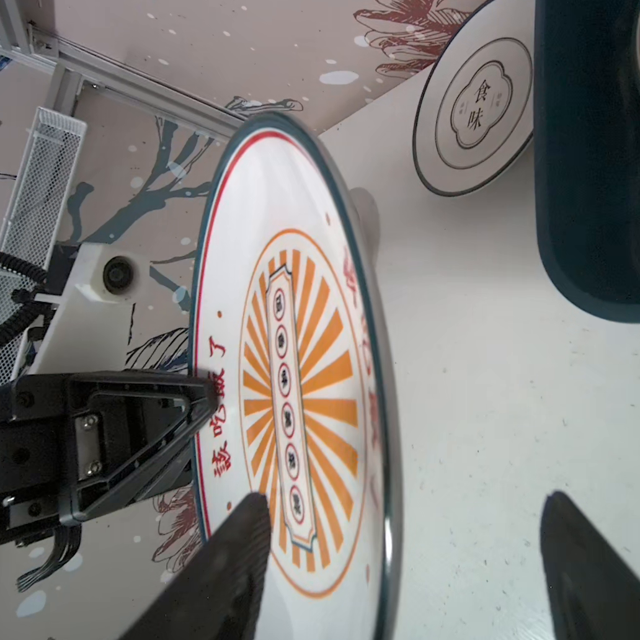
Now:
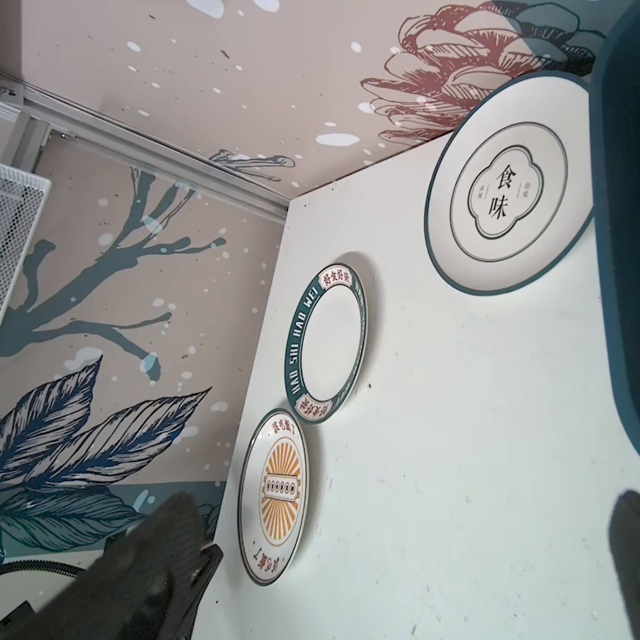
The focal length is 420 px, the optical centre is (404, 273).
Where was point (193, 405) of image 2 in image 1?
hidden
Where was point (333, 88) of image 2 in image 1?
[330, 23]
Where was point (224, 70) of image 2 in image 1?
[231, 11]
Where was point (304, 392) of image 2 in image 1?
hidden
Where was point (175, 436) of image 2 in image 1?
hidden
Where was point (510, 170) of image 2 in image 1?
[486, 84]
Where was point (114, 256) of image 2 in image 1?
[145, 198]
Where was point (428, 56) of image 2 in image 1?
out of view
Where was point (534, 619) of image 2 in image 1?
[492, 450]
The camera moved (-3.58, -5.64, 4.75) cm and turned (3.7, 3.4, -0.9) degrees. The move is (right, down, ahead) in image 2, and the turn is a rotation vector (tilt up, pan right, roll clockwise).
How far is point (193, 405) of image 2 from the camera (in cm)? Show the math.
Same point in image 1: hidden, so can't triangulate
Estimated depth ≈ 69.1 cm
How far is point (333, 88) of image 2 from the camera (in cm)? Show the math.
Same point in image 1: (330, 23)
Lens distortion: small, but non-square pixels can throw off triangulation
Estimated depth ≈ 45.2 cm
